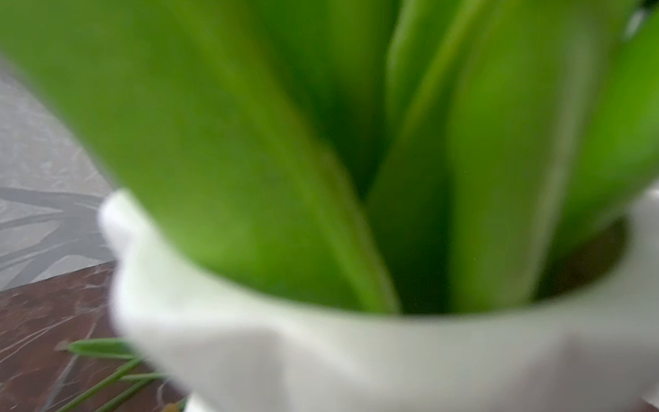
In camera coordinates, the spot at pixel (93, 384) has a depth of 34.4 cm.
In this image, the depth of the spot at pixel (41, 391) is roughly 34.3 cm.
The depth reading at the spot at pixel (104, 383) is 32.5 cm.
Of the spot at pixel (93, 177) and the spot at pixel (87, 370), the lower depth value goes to the spot at pixel (87, 370).
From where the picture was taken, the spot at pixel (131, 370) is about 35.1 cm away.
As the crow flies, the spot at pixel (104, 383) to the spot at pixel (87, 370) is 4.7 cm.
